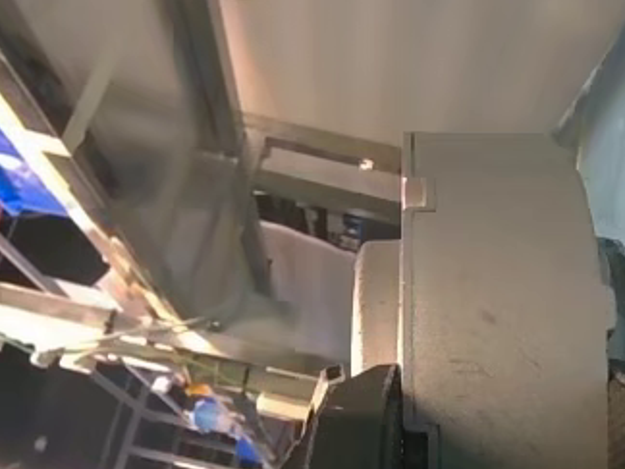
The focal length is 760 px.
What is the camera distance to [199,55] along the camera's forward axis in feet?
2.868

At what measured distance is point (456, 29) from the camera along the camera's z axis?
0.777 meters

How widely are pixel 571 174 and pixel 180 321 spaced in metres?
0.978

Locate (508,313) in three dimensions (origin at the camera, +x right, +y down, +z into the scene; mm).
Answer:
(24, 10, 90)

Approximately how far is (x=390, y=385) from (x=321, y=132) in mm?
1013

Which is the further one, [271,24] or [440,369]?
[271,24]

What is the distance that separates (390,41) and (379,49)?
0.068 ft

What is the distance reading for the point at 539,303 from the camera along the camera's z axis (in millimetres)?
90

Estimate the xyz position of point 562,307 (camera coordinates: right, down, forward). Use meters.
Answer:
(0.031, 0.009, 0.090)

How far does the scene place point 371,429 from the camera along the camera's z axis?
0.076 m

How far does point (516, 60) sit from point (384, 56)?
0.148 metres

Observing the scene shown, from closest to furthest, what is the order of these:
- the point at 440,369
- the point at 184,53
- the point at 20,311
the point at 440,369, the point at 184,53, the point at 20,311

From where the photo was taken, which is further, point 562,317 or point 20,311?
point 20,311

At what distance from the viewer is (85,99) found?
0.565m

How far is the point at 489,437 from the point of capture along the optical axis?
0.086 m

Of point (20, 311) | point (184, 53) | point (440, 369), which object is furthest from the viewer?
point (20, 311)

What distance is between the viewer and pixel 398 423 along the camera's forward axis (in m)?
0.082

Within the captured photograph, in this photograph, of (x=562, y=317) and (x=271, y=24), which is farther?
(x=271, y=24)

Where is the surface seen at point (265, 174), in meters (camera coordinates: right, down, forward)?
(-0.070, -0.092, 1.230)

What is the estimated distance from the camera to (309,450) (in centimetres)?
7.5

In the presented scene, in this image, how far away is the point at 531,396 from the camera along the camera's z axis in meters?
0.086

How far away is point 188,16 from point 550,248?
2.518 feet
